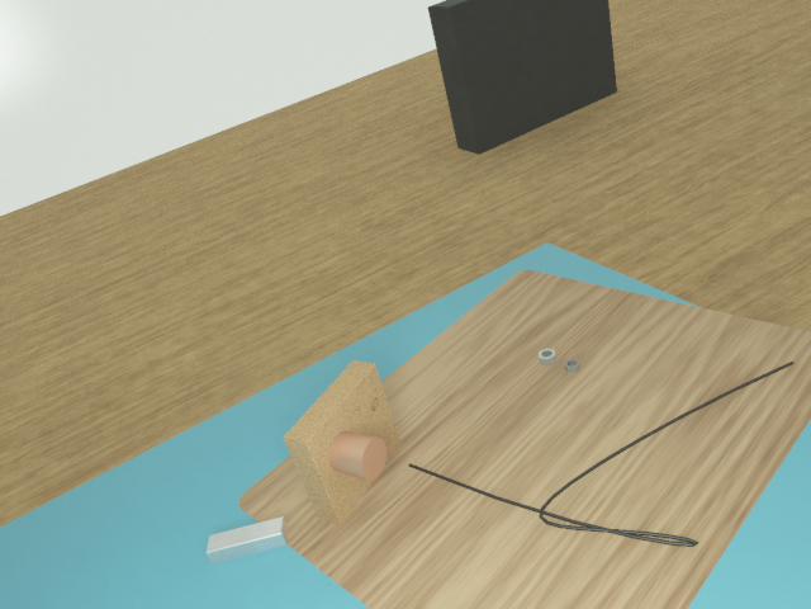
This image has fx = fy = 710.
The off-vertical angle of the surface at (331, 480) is 0 deg.
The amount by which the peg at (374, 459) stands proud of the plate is 3.7 centimeters.
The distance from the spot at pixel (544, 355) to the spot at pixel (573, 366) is 4.5 centimeters.
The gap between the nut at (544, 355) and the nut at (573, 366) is 1.6 centimeters.
